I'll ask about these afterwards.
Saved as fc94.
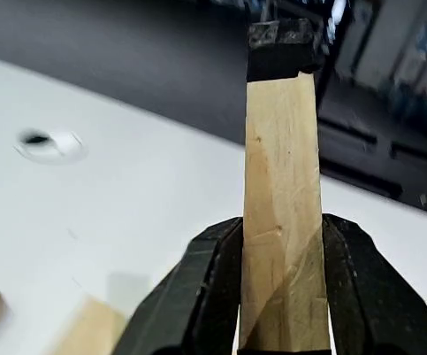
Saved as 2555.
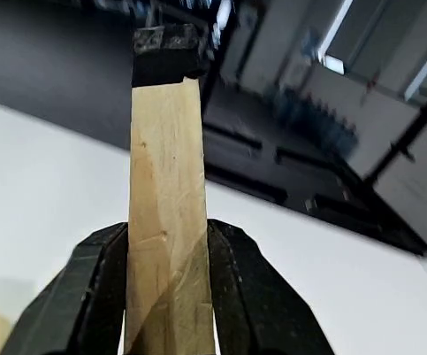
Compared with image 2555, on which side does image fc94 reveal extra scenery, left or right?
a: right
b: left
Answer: b
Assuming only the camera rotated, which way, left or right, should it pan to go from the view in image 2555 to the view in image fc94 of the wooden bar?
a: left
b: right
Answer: a
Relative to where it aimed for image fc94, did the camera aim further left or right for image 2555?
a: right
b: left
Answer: a
